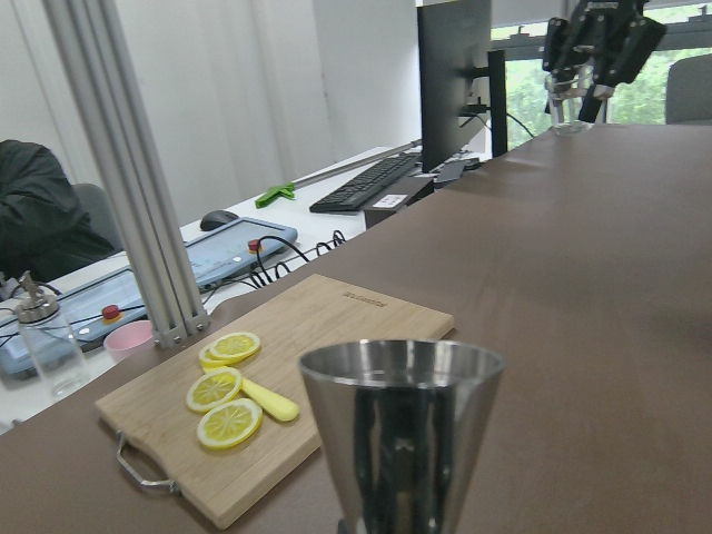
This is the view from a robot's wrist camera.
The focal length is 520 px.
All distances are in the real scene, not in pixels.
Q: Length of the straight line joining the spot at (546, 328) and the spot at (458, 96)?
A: Around 73.8 centimetres.
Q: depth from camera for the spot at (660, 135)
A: Around 119.0 centimetres.
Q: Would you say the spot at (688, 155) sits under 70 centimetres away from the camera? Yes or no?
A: No.
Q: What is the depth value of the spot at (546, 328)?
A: Around 58.2 centimetres.
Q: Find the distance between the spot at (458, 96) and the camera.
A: Around 116.1 centimetres.
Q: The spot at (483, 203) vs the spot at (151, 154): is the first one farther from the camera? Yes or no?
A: Yes.
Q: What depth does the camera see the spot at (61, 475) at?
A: Around 48.4 centimetres.
